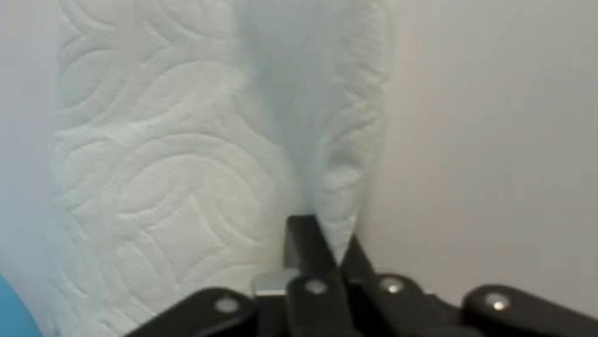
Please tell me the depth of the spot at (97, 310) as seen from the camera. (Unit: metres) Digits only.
0.169
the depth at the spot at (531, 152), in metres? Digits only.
0.165
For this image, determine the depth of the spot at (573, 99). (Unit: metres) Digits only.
0.162
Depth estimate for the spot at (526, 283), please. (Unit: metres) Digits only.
0.168
